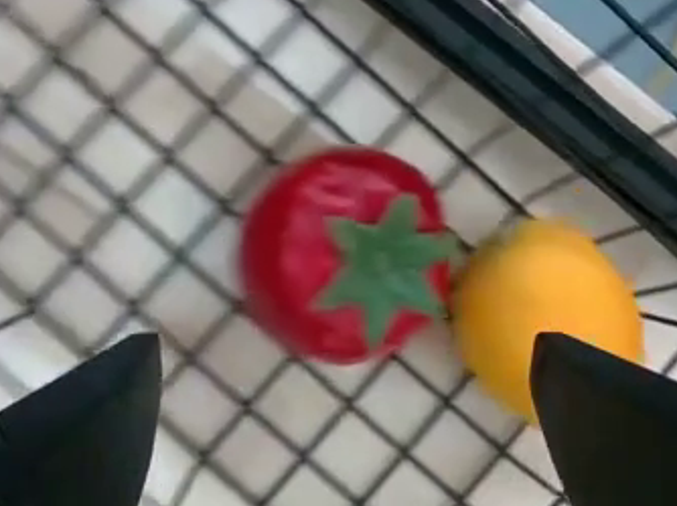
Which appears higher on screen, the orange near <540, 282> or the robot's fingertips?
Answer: the orange near <540, 282>
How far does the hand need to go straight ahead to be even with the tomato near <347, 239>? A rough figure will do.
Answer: 81 millimetres
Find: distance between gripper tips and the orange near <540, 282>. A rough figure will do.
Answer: 112 millimetres
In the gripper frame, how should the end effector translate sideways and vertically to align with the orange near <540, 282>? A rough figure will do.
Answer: right 63 millimetres and down 23 millimetres
